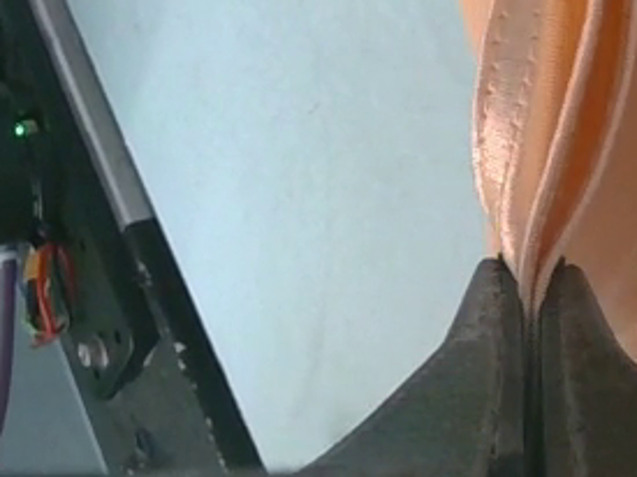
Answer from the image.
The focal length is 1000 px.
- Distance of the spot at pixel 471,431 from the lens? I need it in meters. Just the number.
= 0.085
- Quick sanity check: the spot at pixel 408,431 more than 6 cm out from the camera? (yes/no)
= yes
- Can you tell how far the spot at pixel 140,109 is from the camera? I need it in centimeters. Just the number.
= 37.0
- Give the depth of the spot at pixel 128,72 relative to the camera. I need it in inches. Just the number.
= 14.6
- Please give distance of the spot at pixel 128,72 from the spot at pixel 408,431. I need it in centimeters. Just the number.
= 30.3
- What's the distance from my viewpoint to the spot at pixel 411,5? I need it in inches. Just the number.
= 8.7
